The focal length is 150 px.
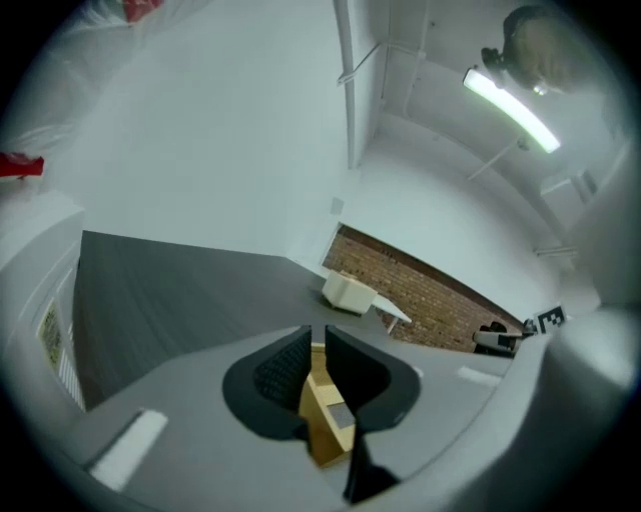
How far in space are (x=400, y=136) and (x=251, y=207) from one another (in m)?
2.503

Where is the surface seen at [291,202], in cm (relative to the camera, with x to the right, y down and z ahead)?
(-15.8, -36.1, 95.1)

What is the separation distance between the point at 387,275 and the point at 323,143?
68.13 inches

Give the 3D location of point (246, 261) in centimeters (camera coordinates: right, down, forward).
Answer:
(-29.4, 1.7, 61.1)

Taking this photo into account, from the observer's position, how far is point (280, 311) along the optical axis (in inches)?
14.17

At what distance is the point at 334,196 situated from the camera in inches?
70.03

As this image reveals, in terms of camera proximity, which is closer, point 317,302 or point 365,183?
point 317,302

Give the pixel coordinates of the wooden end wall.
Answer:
(326, 420)

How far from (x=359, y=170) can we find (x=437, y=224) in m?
1.291

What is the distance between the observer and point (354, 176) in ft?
6.086

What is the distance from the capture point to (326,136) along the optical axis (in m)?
0.897

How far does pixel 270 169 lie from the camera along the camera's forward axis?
2.051 ft

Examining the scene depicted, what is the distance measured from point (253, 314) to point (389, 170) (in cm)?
236.0

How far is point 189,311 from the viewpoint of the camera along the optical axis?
0.638 feet

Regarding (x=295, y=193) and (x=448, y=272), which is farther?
(x=448, y=272)

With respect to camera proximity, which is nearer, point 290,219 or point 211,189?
point 211,189

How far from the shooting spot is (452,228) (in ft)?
5.409

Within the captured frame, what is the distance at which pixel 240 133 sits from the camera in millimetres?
395
